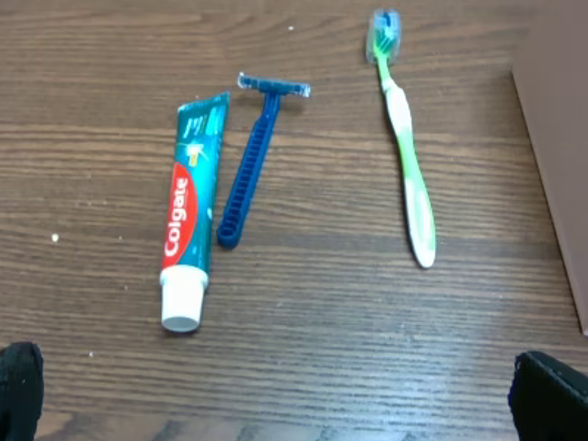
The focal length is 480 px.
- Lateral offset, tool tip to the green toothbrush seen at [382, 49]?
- 6.6 cm to the right.
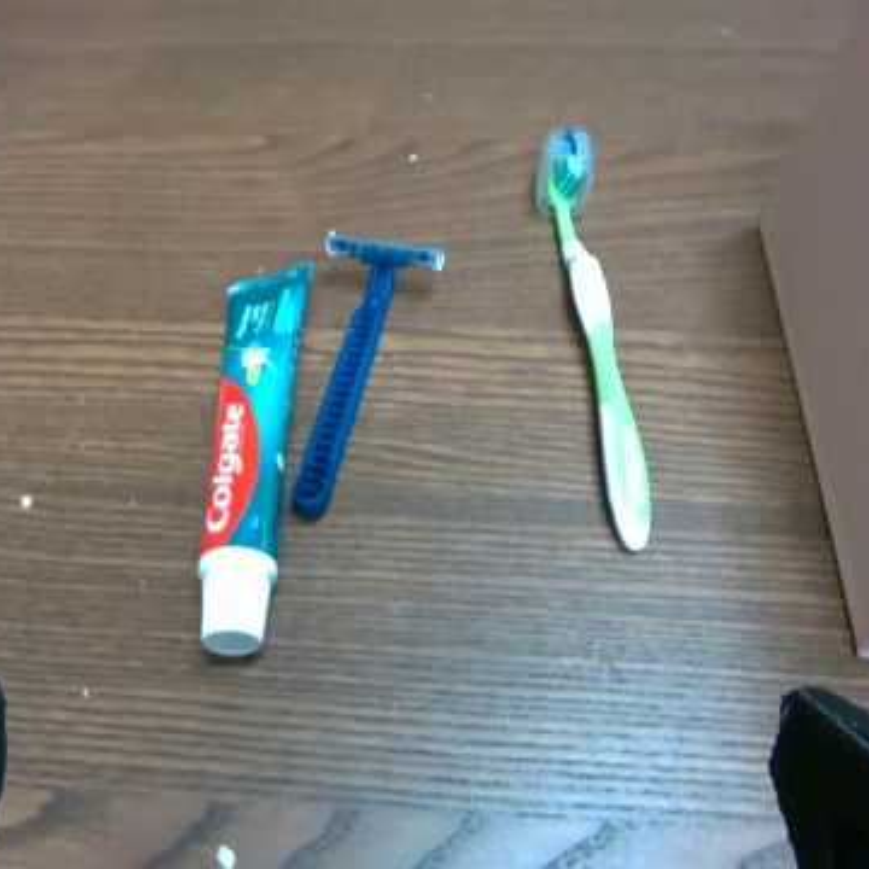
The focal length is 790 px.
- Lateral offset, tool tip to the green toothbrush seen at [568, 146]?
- 6.8 cm to the right.
